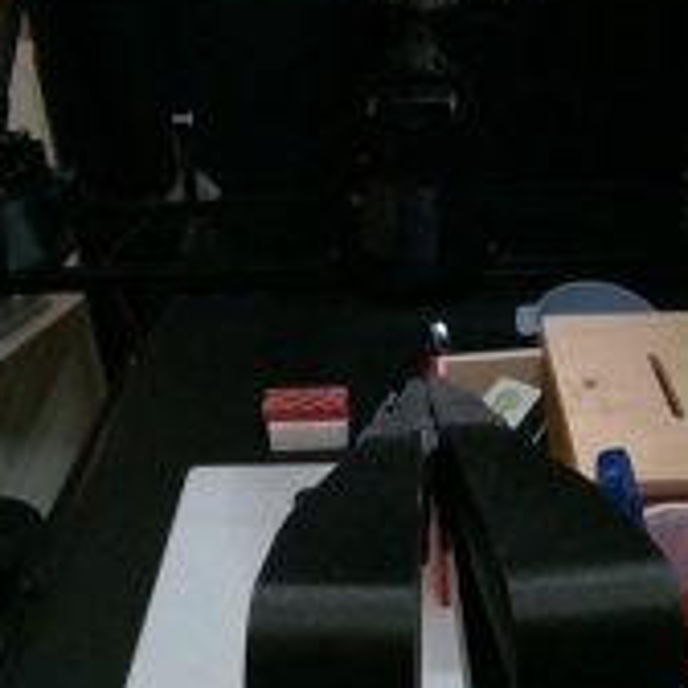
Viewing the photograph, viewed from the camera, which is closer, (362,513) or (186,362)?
(362,513)

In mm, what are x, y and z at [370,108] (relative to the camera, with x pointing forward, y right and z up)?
(729, 31, 202)

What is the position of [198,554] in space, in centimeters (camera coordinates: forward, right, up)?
(50.7, -11.2, -12.3)

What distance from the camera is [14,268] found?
0.79 m

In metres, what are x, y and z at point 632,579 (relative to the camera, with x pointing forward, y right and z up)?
(0.071, 0.033, -0.020)

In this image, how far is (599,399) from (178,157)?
674mm

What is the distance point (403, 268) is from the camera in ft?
2.45

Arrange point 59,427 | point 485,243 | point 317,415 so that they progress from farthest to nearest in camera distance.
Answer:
point 59,427 → point 485,243 → point 317,415

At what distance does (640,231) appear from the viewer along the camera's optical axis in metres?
0.83

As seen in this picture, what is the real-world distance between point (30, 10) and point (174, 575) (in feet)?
2.10

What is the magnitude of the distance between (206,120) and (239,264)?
0.18 m

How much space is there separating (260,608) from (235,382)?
0.59 m

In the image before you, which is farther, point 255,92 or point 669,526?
point 255,92

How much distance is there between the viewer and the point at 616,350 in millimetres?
468

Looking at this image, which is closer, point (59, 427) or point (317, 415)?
point (317, 415)

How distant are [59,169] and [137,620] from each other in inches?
21.57

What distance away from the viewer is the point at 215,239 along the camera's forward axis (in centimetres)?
87.8

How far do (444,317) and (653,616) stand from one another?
660 mm

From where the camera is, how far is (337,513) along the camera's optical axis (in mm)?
89

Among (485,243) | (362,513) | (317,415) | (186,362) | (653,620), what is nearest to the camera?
(653,620)

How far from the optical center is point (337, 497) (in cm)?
9.3

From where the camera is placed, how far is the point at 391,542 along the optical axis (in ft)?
0.27

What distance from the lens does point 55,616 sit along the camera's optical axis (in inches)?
18.79
